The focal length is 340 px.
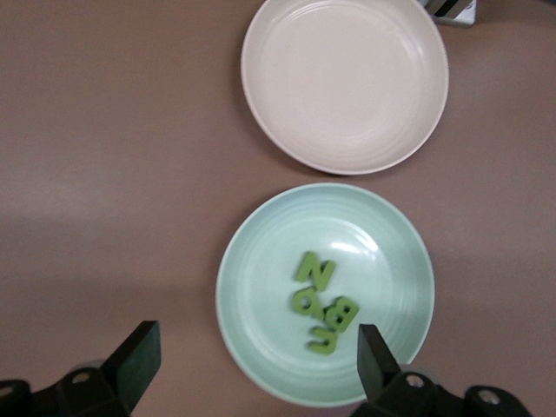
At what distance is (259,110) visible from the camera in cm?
30.8

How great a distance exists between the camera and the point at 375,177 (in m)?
0.337

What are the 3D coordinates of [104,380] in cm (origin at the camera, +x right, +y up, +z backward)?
(-5.4, -5.2, -10.3)

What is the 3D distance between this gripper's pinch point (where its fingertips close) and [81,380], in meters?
0.081

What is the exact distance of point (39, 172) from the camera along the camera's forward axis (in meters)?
0.307

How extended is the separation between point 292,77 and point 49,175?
0.806ft

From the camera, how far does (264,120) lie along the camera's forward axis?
30.8cm

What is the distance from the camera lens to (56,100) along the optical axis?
1.021 ft

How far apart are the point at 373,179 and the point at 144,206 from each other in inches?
8.79

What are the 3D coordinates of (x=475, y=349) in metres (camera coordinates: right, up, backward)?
(0.197, -0.139, -0.337)

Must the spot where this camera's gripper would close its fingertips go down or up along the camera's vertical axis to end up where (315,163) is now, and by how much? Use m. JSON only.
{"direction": "up", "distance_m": 0.106}

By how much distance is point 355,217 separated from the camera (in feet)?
1.055

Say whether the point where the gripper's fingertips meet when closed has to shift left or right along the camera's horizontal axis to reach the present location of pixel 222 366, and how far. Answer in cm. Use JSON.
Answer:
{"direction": "left", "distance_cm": 4.4}

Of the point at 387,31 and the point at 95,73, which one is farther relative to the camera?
the point at 387,31

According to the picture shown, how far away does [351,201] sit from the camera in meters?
0.315

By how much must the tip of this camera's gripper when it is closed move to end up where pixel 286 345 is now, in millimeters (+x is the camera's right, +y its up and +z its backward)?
(15, -62, -149)

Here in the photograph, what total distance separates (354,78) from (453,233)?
18.6 cm

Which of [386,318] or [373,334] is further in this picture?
[386,318]

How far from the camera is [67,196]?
308 millimetres

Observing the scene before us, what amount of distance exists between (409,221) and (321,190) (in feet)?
0.329

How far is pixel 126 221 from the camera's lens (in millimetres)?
312

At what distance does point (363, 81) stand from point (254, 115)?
12.1 cm

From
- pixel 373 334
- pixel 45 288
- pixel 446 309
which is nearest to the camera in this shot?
pixel 373 334

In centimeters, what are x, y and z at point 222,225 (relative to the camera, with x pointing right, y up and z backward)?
(-5.5, -1.2, -32.0)

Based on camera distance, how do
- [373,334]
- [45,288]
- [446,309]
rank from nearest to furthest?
[373,334] < [45,288] < [446,309]

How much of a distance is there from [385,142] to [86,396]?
310 mm

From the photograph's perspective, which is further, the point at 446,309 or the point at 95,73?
the point at 446,309
